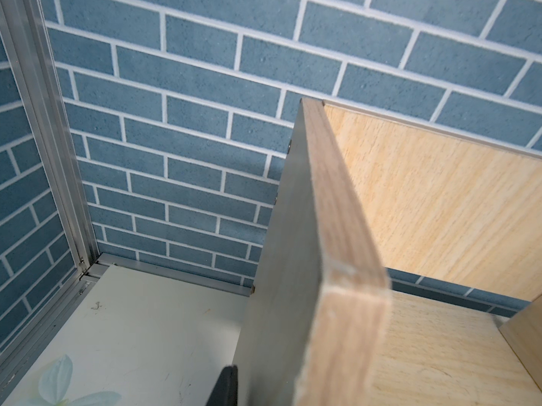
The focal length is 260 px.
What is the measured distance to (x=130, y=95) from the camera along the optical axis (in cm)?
35.3

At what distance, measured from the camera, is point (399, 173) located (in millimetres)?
157

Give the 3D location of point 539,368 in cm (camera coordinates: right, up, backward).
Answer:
(17.7, -10.3, -16.7)

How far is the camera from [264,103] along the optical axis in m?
0.341

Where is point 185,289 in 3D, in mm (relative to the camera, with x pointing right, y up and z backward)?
(-160, -152, -465)

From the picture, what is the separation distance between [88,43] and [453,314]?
1.575ft

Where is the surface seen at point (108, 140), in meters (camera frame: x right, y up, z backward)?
(-0.250, 0.089, -0.391)

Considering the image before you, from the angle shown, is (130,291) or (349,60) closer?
(349,60)

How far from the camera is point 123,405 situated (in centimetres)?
31.0

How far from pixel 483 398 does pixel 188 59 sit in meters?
0.402

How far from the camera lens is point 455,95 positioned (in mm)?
315

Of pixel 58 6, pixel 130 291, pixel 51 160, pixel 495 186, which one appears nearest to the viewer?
pixel 495 186

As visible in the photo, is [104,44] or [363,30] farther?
[104,44]

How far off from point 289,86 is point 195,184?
0.200m

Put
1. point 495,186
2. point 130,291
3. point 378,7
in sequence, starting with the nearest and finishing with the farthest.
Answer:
point 495,186, point 378,7, point 130,291

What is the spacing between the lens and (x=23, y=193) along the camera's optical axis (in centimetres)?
36.2

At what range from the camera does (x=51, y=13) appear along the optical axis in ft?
1.033

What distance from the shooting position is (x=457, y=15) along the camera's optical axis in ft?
0.915

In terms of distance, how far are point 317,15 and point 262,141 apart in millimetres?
148

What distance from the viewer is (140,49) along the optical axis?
32.4 centimetres

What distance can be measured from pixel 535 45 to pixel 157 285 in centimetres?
59.6

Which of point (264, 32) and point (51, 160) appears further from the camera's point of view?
point (51, 160)

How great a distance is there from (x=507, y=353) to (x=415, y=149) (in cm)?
16.2
